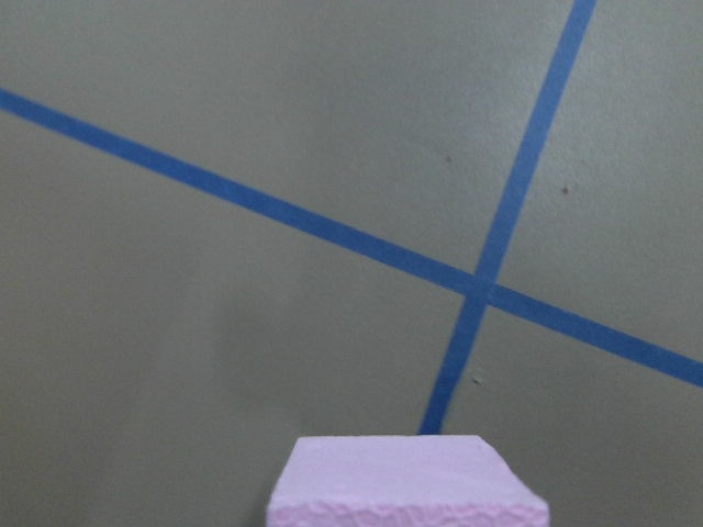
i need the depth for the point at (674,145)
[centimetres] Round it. 23 centimetres
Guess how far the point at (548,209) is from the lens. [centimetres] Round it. 23 centimetres
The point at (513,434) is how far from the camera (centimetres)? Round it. 22 centimetres
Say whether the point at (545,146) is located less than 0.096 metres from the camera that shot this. No
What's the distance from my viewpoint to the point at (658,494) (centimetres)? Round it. 21 centimetres
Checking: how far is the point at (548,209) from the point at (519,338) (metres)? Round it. 0.06 metres
